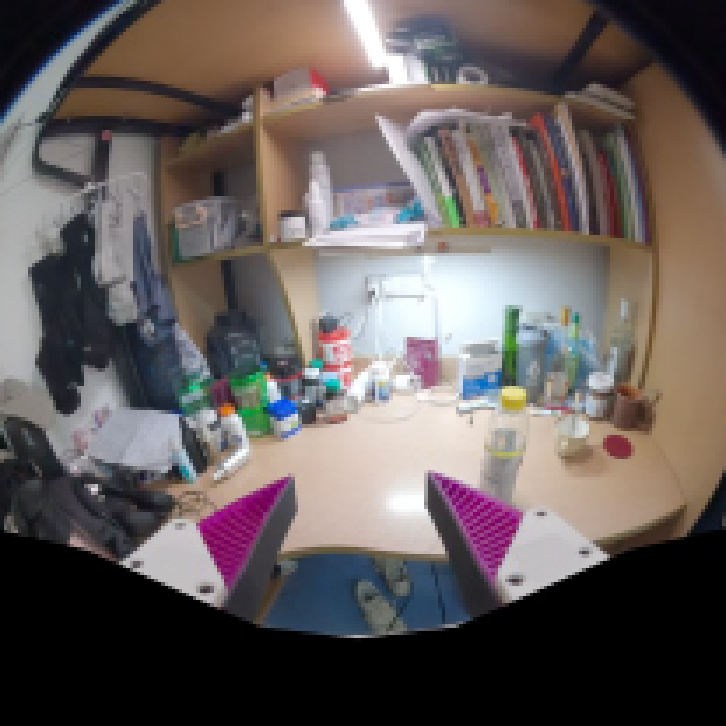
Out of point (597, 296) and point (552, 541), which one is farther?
point (597, 296)

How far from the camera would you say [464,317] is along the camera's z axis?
3.383 ft

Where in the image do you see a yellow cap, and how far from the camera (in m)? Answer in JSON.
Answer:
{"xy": [513, 398], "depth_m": 0.396}

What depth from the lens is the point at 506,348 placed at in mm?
844

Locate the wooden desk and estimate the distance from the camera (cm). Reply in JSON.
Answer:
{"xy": [370, 478], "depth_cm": 60.3}

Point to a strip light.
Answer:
[370,29]

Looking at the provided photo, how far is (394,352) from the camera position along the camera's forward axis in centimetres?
113.0

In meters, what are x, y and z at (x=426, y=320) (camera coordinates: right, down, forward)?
(0.224, -0.149, 1.066)

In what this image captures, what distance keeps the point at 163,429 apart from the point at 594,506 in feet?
3.07

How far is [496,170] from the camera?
54.6cm

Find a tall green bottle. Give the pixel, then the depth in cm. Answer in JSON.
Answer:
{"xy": [510, 345], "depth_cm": 83.4}

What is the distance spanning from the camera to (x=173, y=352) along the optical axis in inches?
29.93

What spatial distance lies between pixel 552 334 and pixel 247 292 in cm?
113.3

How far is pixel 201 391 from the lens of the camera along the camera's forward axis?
76.3cm

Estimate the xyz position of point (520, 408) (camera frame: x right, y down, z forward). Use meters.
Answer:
(0.228, 0.066, 0.398)

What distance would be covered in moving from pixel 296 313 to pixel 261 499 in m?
0.79

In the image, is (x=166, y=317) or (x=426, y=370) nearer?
(x=166, y=317)

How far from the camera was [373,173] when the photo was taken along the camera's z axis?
33.76 inches

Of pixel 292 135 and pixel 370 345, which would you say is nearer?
pixel 292 135

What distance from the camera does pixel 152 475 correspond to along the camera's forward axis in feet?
1.94

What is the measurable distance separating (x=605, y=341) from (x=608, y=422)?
1.226 feet
